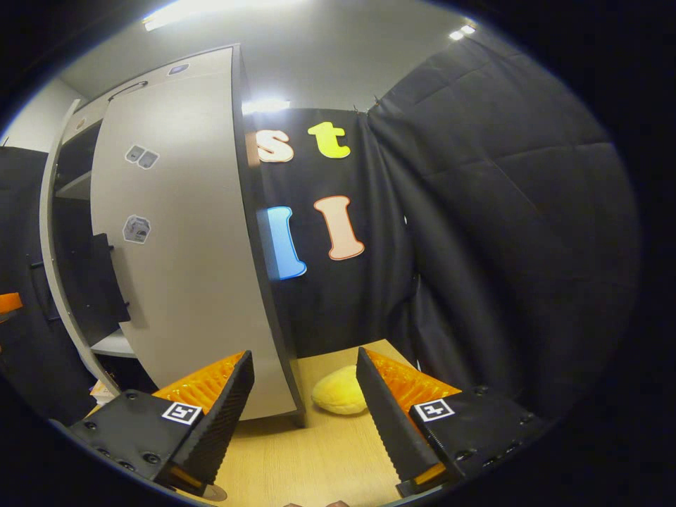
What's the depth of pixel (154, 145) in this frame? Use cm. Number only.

21.2

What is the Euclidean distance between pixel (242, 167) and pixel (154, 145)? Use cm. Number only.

15.5

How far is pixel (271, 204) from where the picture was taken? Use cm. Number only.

85.6

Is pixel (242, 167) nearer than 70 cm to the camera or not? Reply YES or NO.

YES.

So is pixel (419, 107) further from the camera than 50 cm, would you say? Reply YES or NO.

YES.

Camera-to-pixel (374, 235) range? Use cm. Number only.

106.1

